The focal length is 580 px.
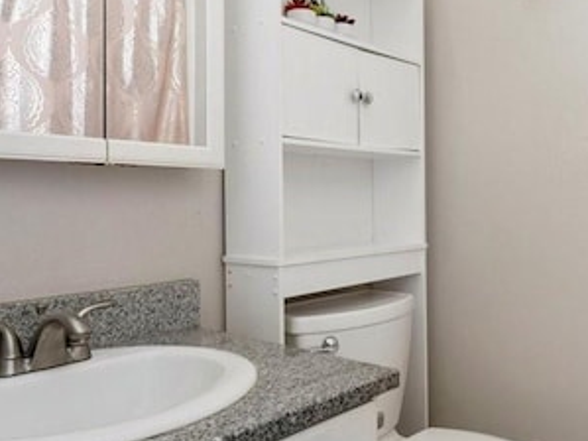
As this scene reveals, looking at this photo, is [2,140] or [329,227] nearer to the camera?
[2,140]

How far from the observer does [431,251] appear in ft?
5.67

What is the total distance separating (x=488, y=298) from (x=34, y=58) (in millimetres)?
1234

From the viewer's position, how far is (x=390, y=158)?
5.54 ft

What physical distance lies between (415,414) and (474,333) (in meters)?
0.29

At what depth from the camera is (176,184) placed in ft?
4.30

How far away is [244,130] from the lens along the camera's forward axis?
1.35 m

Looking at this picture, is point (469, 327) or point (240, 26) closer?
point (240, 26)

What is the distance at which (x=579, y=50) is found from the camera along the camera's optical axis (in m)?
1.39

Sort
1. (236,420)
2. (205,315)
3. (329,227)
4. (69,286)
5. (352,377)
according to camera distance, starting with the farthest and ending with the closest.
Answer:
(329,227) > (205,315) > (69,286) > (352,377) > (236,420)

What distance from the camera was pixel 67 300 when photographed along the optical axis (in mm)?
1105

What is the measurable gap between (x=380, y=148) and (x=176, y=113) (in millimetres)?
553

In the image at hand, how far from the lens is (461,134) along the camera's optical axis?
165cm

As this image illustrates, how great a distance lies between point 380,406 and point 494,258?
0.52 meters

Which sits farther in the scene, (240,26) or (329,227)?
(329,227)

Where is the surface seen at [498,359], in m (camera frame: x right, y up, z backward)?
(0.58, -0.39, -1.57)

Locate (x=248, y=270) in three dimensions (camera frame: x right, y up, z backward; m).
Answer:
(-0.09, -0.11, -1.34)

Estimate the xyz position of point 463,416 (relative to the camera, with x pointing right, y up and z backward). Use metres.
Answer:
(0.50, -0.58, -1.66)

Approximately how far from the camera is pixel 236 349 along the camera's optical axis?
3.52 feet

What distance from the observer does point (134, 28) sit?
1174 mm

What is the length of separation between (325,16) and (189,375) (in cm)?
91

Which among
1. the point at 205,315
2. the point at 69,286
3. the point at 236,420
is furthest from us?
the point at 205,315

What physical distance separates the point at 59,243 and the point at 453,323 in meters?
1.09
